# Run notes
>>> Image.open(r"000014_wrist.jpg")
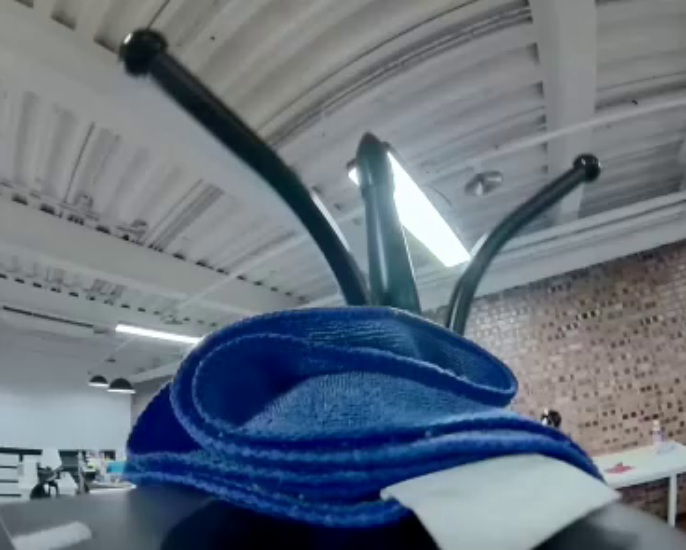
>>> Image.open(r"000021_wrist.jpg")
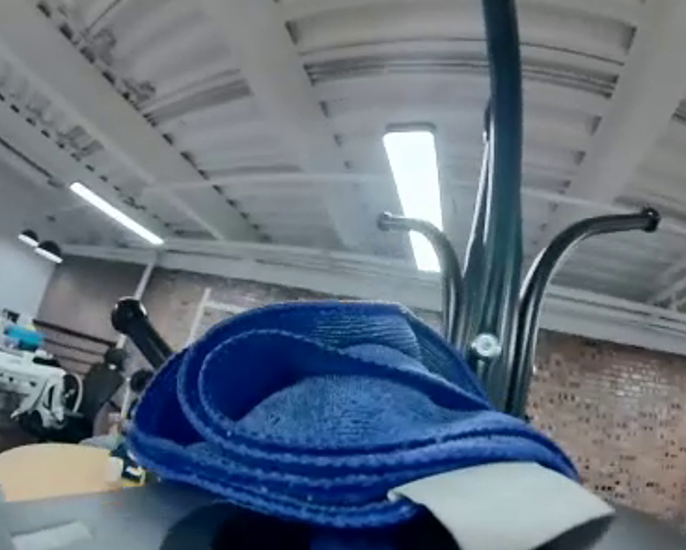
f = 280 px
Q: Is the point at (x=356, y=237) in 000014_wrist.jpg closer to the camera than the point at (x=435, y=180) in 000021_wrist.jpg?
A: Nope.
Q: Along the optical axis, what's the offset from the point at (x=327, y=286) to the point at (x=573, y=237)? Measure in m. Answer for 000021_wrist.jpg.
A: -2.69
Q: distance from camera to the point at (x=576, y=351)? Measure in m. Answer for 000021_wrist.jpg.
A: 1.86
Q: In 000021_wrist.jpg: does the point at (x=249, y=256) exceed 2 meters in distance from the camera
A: Yep.
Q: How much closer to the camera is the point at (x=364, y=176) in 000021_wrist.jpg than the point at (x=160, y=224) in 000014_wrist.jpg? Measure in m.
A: 0.51
